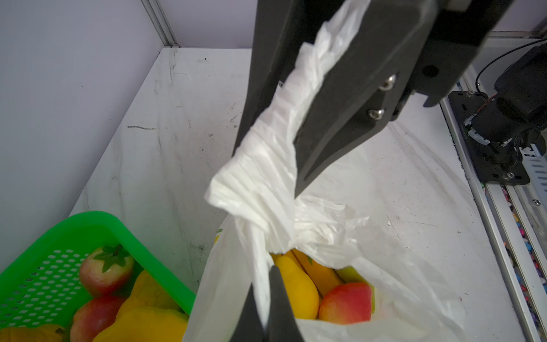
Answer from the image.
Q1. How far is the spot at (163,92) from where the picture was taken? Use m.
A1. 0.480 m

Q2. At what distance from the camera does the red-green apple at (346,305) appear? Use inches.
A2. 8.3 in

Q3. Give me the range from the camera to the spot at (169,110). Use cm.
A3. 45.1 cm

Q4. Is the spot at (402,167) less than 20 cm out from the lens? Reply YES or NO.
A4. NO

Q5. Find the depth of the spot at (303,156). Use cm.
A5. 7.1 cm

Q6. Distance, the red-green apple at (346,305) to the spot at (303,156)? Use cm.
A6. 21.3 cm

